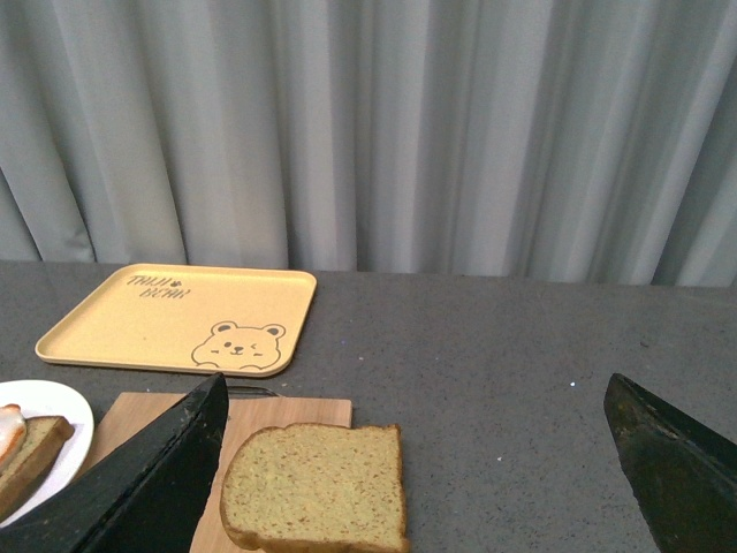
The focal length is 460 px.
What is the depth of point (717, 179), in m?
0.639
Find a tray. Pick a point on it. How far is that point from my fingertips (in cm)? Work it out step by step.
Where the fingertips would meet: pixel (405, 385), depth ≈ 10.0 cm
Tray: pixel (154, 317), depth ≈ 61.8 cm
Forward = object depth − fingertip depth = 61.8 − 10.0 = 51.8 cm
Right of the fingertips ≈ -29.8 cm
Down from the fingertips ≈ 2.5 cm
Distance = √(forward² + right² + down²) = √(51.8² + (-29.8)² + 2.5²) = 59.8 cm
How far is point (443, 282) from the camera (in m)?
0.710
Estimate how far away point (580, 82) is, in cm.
61.3
